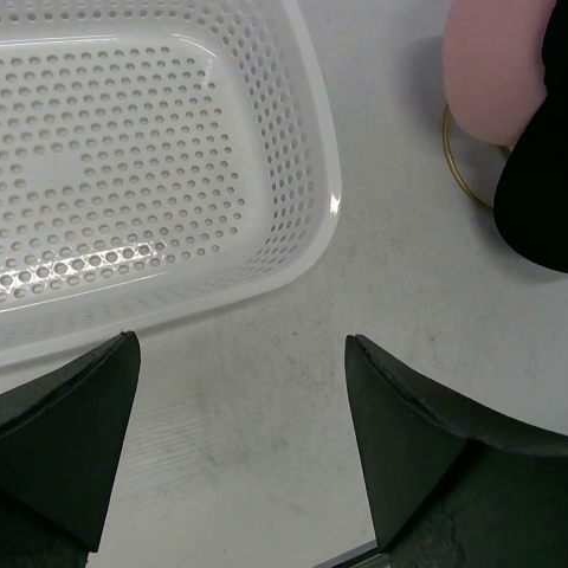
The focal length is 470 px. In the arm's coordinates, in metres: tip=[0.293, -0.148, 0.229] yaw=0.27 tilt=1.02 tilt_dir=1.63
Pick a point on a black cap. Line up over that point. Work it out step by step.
Black cap: pixel (565, 189)
Going straight down, the gripper lands at: (163, 338)
Error right in the picture ≈ 0.289 m
Error up in the picture ≈ 0.115 m
Picture right, in the arm's axes = (cos(yaw), sin(yaw)) = (cos(0.27), sin(0.27)) = (0.964, 0.267)
Picture up, in the arm's axes = (-sin(yaw), cos(yaw)) = (-0.267, 0.964)
Move = error right · picture right + error up · picture up = 0.289 · (0.964, 0.267) + 0.115 · (-0.267, 0.964) = (0.248, 0.188) m
Target = tip + move = (0.293, -0.148) + (0.248, 0.188) = (0.541, 0.040) m
Distance to move = √(0.248² + 0.188²) = 0.311 m
Lined up before moving (within 0.02 m)? 0.311 ≥ 0.02, so no
